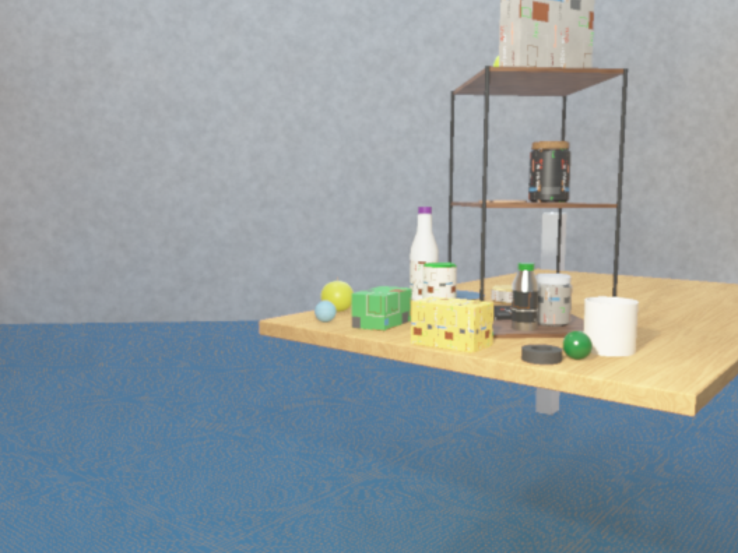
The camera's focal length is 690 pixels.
Of the jar at [550, 172] and the ball at [577, 345], the one farther from the camera is the jar.
Measured from the camera, the box at [452, 323] is 1.1 meters away.
The camera is separated from the bottle at [524, 299] by 1.3 meters.
The scene depth at the surface at [551, 317] is 1.3 meters.
Taking depth into account, the surface at [392, 292] and the jar at [550, 172] are 0.4 meters apart.
Of the surface at [407, 314] and the surface at [604, 352], the more remote from the camera is the surface at [407, 314].
